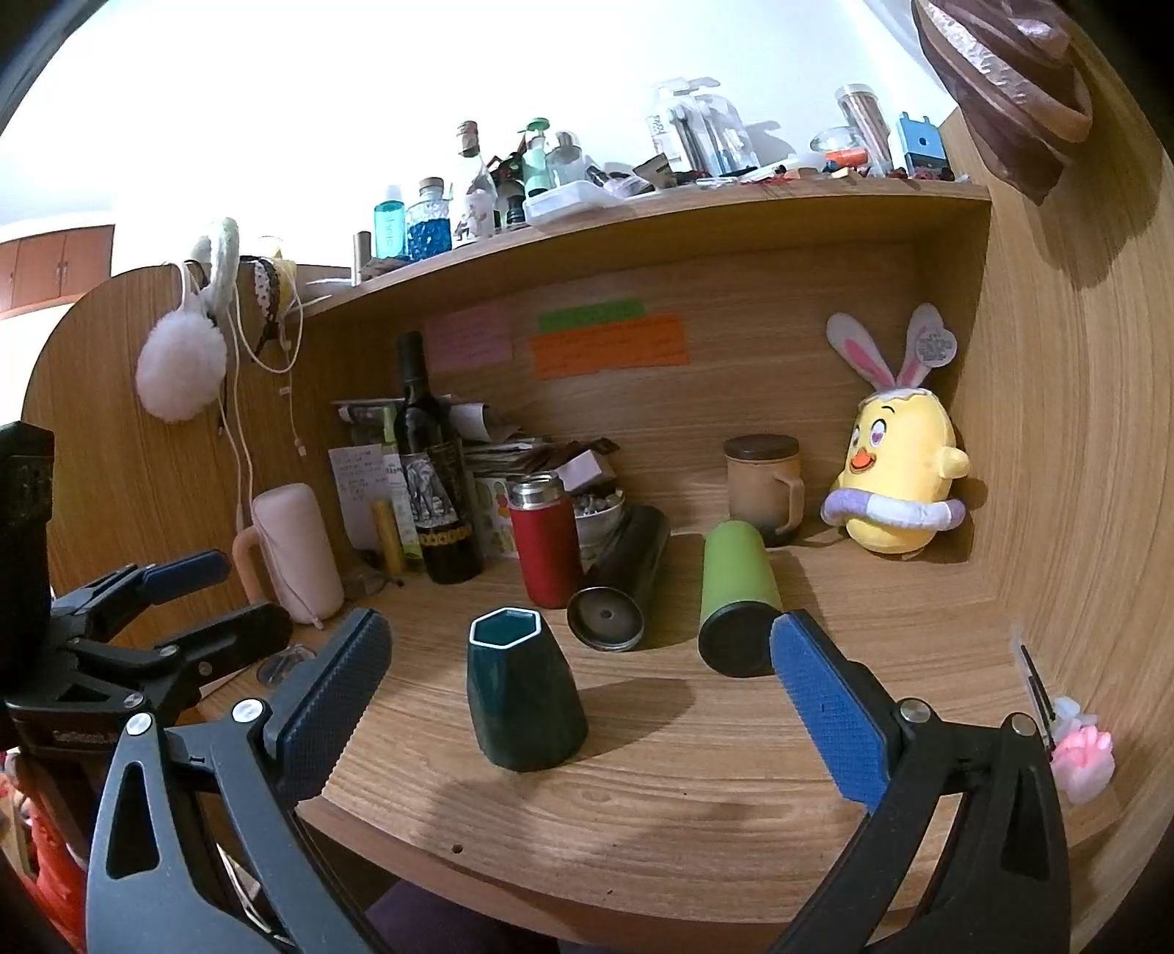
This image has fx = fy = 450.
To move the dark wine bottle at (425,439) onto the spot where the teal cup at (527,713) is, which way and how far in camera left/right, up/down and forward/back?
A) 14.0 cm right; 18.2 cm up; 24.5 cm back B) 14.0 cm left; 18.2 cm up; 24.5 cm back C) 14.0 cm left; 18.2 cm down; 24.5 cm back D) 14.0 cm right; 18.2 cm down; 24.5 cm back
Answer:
D)
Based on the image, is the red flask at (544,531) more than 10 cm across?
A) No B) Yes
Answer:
A)
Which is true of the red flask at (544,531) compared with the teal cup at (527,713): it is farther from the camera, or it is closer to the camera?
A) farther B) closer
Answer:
A)
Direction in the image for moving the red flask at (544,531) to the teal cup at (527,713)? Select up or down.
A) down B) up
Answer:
A)
